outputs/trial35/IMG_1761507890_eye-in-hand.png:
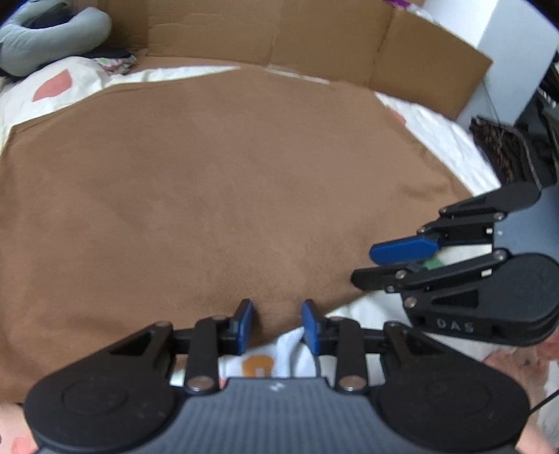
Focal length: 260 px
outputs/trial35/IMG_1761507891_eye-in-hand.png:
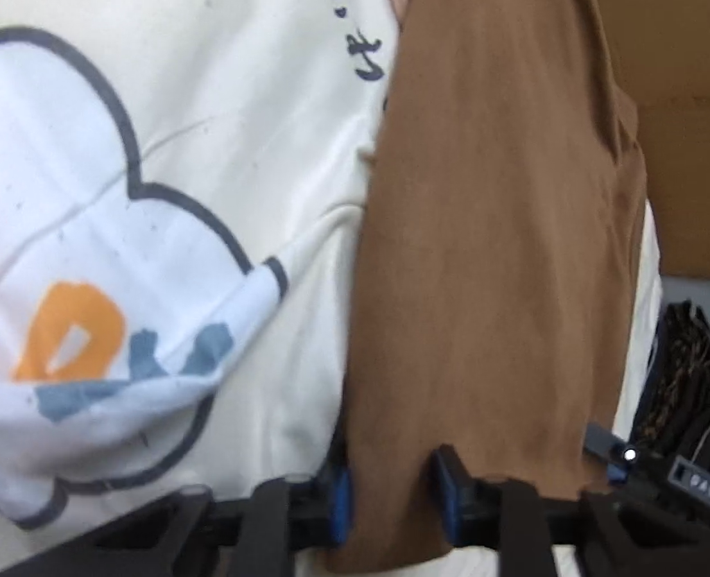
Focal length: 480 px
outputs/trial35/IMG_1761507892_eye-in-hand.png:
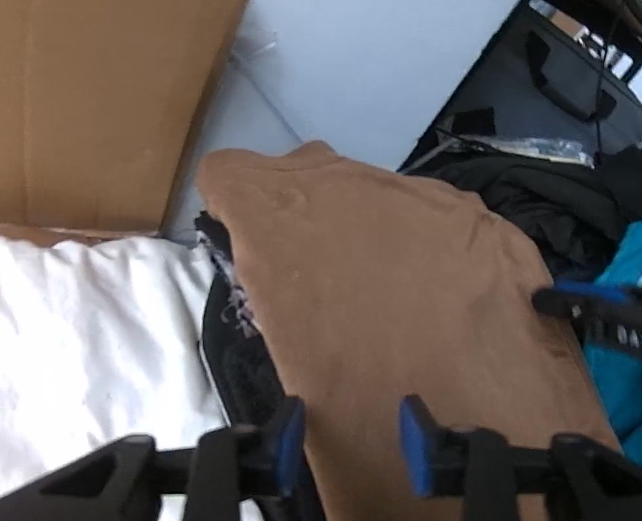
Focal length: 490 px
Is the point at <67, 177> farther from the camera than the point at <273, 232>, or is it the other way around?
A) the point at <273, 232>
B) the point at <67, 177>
B
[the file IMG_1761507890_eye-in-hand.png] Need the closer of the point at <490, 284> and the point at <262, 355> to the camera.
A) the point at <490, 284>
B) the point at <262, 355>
A
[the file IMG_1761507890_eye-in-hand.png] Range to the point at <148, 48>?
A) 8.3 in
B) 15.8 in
B
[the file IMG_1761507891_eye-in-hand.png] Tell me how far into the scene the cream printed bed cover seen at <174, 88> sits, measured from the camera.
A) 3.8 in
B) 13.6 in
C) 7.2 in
A
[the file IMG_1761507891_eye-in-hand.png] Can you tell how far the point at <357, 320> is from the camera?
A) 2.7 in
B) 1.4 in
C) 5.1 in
C
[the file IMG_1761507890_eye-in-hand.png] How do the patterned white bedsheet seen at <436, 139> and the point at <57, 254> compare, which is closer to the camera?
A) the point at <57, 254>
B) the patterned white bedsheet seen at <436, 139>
A
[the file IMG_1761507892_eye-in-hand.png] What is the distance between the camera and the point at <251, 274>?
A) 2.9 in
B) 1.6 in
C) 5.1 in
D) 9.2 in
D
